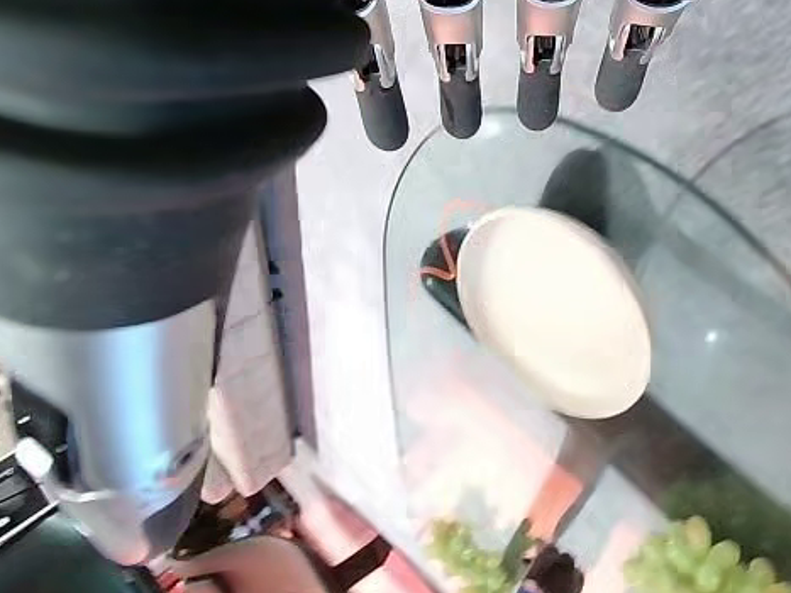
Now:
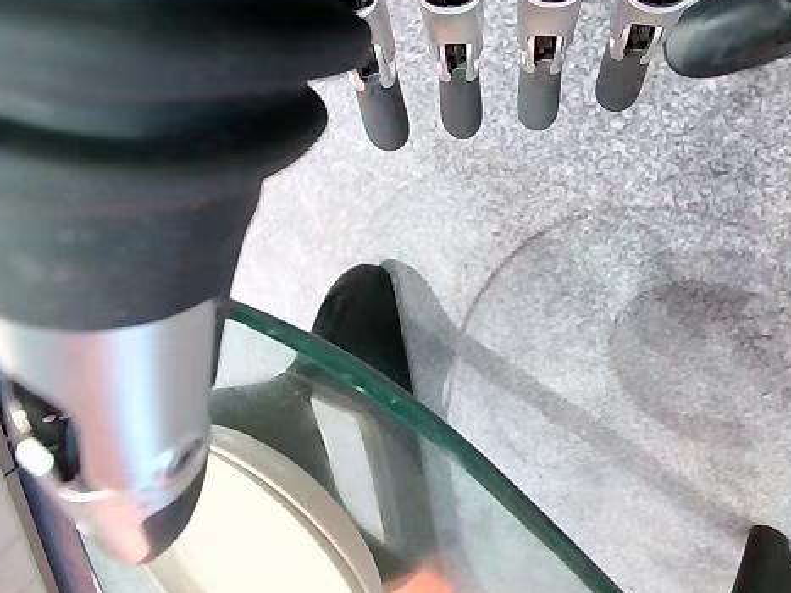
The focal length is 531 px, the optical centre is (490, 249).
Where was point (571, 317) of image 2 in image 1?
[785, 209]
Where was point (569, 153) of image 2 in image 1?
out of view
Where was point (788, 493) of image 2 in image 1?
out of view
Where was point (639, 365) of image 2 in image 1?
out of view
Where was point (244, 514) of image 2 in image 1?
[558, 278]
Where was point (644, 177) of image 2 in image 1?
out of view
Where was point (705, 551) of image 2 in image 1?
out of view
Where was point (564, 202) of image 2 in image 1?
out of view
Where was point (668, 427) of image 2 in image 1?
out of view
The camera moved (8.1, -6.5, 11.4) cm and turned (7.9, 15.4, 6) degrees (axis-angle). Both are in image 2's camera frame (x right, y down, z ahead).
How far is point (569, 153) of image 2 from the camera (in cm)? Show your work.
In image 1: out of view, so can't triangulate
Estimated depth ≈ 57.6 cm
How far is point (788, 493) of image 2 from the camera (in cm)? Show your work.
In image 1: out of view, so can't triangulate
Estimated depth ≈ 65.3 cm
